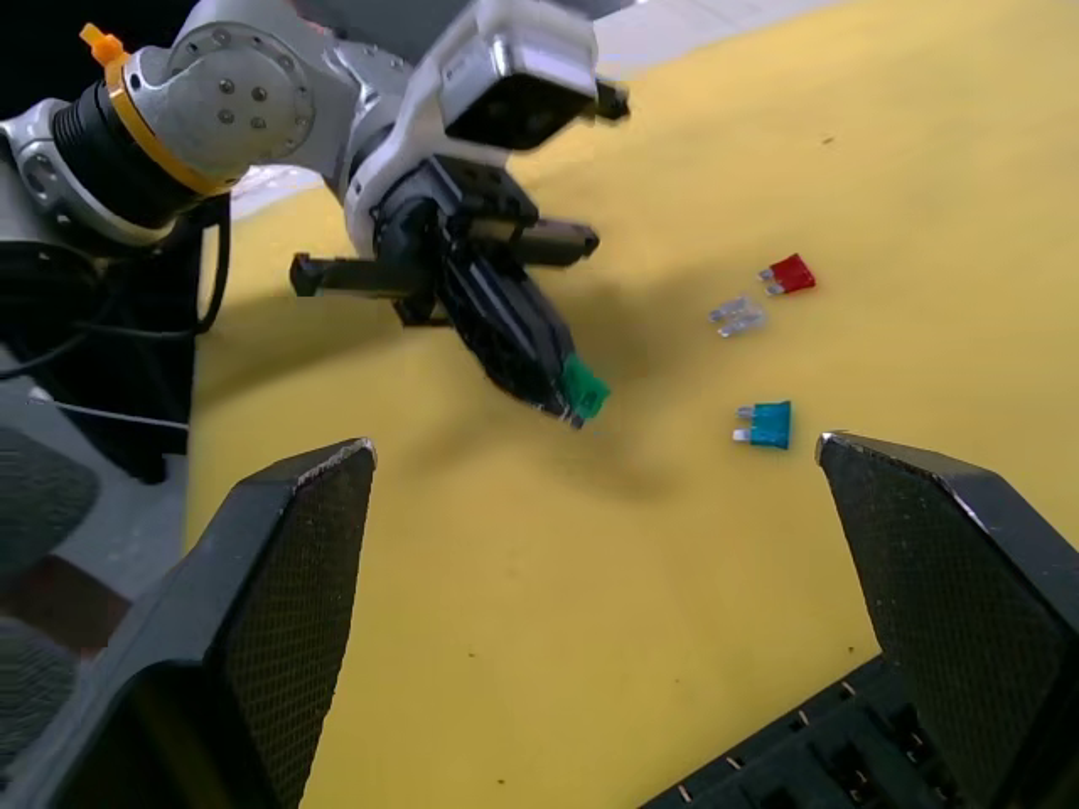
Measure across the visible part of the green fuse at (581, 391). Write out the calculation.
True size ≈ 1.8 cm
Opposite edges: (561, 370), (599, 409)
Apparent size = √((599 - 561)² + (409 - 370)²) = 54 px
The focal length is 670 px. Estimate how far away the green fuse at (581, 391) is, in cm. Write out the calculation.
Distance = focal length · true size / apparent size = 670 · 1.8 / 54 = 22.3 cm
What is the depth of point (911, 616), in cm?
8.1
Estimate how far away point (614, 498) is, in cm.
23.6
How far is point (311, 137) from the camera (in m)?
0.272
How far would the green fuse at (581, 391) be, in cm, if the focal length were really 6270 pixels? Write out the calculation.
Distance = focal length · true size / apparent size = 6270 · 1.8 / 54 = 209.0 cm
